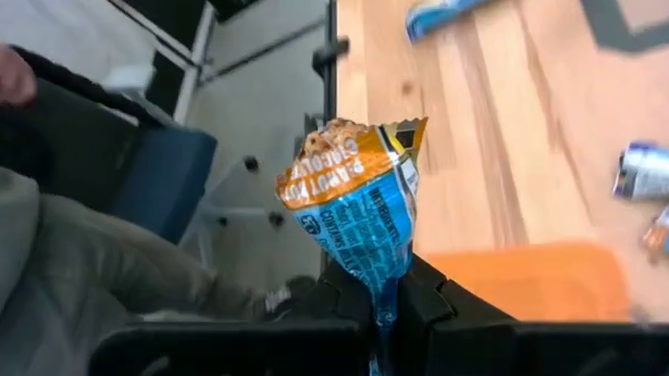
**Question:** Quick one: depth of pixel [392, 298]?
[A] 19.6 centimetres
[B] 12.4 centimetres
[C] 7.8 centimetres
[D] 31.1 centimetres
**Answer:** C

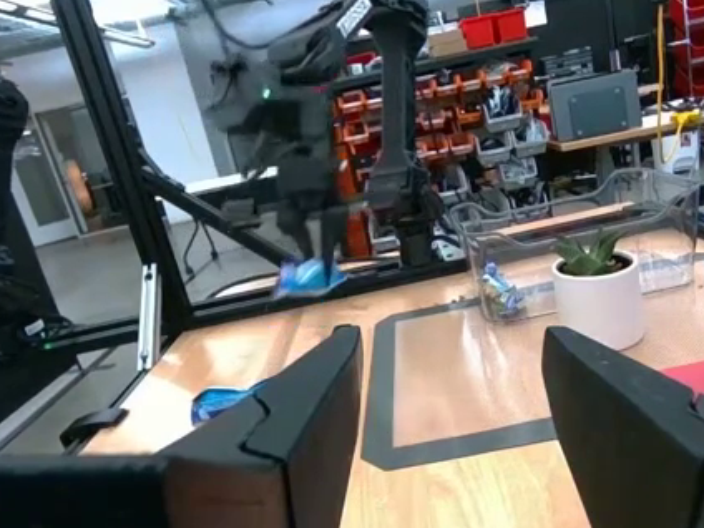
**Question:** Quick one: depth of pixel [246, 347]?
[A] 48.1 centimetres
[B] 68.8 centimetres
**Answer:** B

